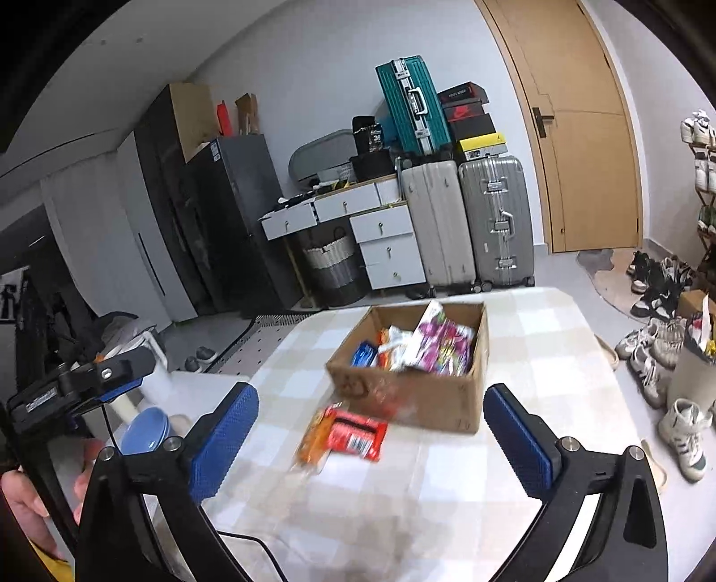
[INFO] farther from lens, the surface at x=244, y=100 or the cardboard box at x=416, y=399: surface at x=244, y=100
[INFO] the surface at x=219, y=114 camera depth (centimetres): 153
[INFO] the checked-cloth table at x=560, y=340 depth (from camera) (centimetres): 39
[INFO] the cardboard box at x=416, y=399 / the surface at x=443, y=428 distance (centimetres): 6
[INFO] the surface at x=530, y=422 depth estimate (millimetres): 76
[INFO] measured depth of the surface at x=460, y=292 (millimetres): 1693
